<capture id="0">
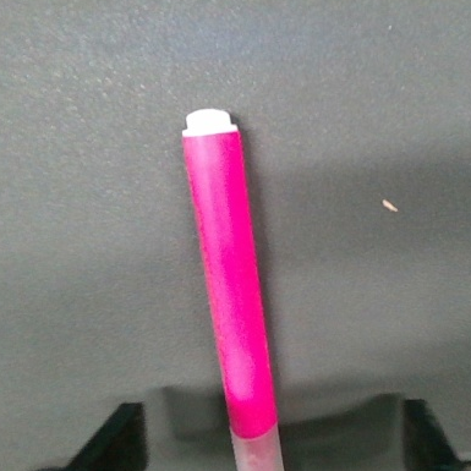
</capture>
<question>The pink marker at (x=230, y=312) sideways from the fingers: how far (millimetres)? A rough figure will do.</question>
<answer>Left: 12 mm</answer>
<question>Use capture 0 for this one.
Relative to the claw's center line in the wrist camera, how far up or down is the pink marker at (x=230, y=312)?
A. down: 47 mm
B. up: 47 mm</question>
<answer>B</answer>
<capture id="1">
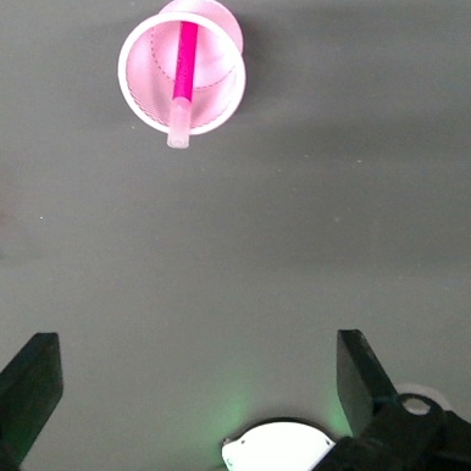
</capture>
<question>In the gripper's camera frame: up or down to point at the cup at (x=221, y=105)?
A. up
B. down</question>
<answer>A</answer>
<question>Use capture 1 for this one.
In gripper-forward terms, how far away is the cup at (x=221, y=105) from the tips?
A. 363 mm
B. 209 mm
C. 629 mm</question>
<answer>B</answer>
